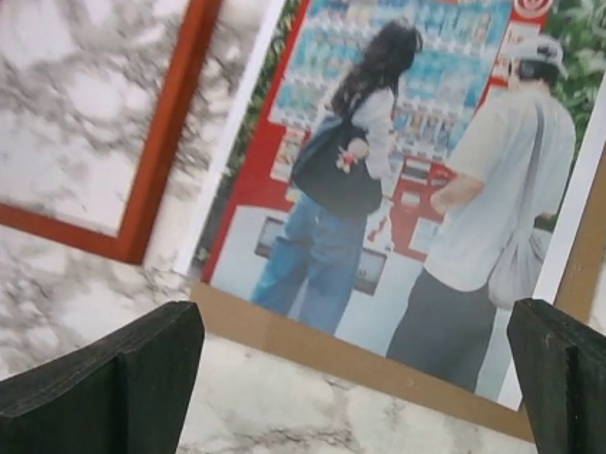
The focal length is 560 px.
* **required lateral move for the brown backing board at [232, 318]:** Left
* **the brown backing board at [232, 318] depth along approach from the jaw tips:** 16.1 centimeters
